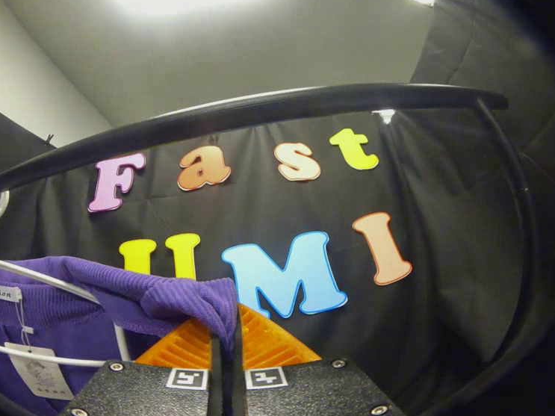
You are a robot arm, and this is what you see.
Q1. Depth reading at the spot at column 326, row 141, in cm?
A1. Somewhere near 107.2 centimetres.

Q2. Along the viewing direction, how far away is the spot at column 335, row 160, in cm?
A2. Looks like 99.9 centimetres.

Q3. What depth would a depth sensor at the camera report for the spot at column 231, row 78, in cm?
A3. I'd estimate 194.5 centimetres.

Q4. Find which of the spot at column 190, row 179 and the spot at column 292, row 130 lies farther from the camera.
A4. The spot at column 292, row 130 sits farther back.

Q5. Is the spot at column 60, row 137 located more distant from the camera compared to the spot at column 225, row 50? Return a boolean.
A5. False

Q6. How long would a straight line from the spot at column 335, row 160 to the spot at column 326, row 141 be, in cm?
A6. Straight line: 14.3 centimetres.

